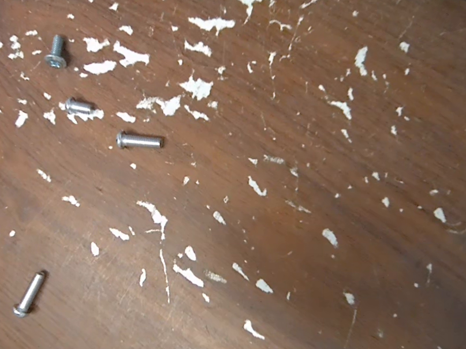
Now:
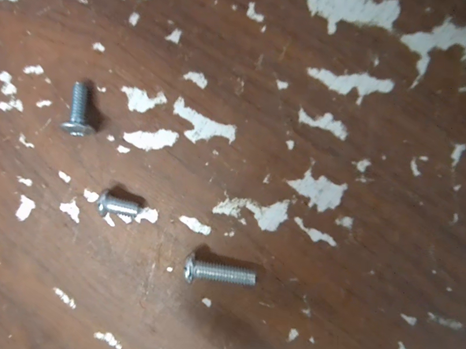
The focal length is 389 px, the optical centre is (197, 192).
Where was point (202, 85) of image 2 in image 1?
[130, 33]
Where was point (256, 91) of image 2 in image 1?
[160, 33]
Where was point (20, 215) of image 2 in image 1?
[18, 123]
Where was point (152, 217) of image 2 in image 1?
[100, 115]
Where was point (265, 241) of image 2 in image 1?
[167, 122]
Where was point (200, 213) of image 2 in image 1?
[128, 109]
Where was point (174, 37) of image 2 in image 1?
[114, 7]
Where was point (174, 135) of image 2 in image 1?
[114, 63]
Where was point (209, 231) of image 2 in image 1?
[134, 119]
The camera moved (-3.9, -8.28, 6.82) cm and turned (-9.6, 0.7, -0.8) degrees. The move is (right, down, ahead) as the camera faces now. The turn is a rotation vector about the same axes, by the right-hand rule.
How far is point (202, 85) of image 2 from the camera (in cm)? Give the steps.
Same point in image 1: (130, 33)
Lens distortion: small, but non-square pixels can throw off triangulation
Depth by eye ≈ 12.5 cm
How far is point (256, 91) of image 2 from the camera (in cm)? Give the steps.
Same point in image 1: (160, 33)
Lens distortion: small, but non-square pixels can throw off triangulation
Depth by eye ≈ 12.2 cm
